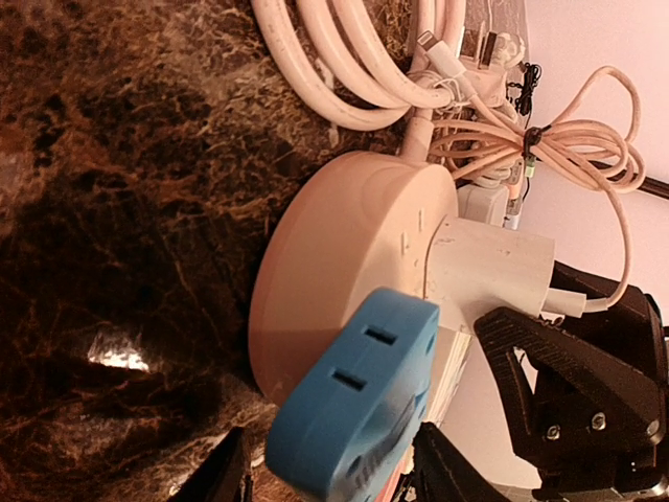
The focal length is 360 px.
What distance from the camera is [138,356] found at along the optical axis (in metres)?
0.070

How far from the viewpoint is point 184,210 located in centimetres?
7.2

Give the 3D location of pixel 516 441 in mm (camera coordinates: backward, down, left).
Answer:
(-123, 81, -81)

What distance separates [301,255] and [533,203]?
88.9cm

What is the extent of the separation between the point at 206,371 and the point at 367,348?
4.6 centimetres

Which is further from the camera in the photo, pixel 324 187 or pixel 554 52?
pixel 554 52

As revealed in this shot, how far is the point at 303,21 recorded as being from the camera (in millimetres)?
77

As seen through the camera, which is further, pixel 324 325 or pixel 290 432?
pixel 324 325

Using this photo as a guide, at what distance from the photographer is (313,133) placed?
0.098 metres

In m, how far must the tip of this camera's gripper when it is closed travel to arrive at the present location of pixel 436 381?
0.204

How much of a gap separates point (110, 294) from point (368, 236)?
58 mm

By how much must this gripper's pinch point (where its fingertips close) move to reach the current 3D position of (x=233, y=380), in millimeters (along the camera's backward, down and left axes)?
(-8, -16, 30)

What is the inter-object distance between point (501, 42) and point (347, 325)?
243mm

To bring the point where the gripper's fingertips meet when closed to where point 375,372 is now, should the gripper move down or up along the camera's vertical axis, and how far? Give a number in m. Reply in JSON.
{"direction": "up", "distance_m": 0.030}

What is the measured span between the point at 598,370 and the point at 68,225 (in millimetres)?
152

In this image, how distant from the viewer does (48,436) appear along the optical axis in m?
0.053

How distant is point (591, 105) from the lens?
52.1 cm

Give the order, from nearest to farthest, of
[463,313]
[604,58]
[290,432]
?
[290,432]
[463,313]
[604,58]

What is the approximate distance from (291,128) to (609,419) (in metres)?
0.149

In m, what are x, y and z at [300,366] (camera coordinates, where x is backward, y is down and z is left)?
(-0.087, 0.029, 0.006)

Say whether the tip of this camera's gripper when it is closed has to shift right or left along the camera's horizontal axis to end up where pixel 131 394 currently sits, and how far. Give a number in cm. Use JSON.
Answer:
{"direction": "left", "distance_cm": 4.8}

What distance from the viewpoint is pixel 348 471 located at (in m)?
0.060

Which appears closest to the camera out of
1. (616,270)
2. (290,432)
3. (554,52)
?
(290,432)

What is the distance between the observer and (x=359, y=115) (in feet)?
0.326

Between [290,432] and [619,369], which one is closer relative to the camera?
[290,432]

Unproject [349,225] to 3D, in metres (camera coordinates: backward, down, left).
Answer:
(-0.086, -0.006, -0.006)

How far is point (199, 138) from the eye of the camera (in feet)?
0.226
